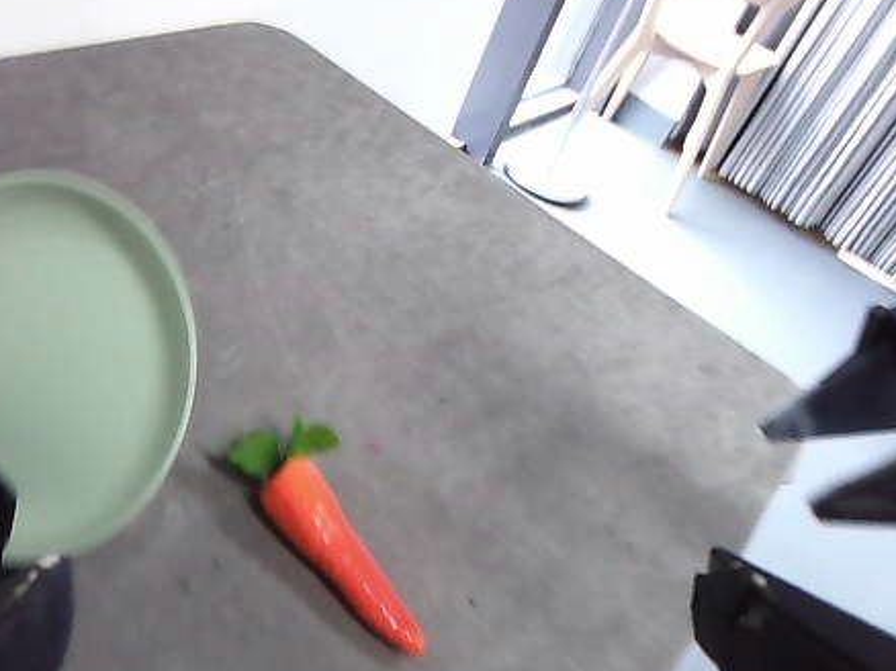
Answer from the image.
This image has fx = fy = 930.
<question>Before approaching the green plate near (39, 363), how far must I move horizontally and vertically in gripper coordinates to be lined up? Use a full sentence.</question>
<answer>Aligning the claw with the green plate near (39, 363) in the end effector's frame takes 0.195 m left and 0.093 m down.</answer>
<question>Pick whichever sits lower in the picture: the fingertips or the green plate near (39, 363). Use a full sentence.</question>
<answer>In the picture, the fingertips appear lower than the green plate near (39, 363).</answer>
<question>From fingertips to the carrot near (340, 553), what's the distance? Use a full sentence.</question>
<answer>Distance from the claw tips to the carrot near (340, 553) is estimated at 0.422 m.</answer>
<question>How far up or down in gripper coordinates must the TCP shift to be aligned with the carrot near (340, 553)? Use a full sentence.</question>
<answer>The TCP, moving up or down in the gripper frame to center on the carrot near (340, 553), needs to go 0.208 m down.</answer>
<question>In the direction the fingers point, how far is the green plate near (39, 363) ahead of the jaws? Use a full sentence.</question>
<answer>The forward distance from the fingertips along the gripper's pointing direction to the green plate near (39, 363) is 0.377 m.</answer>
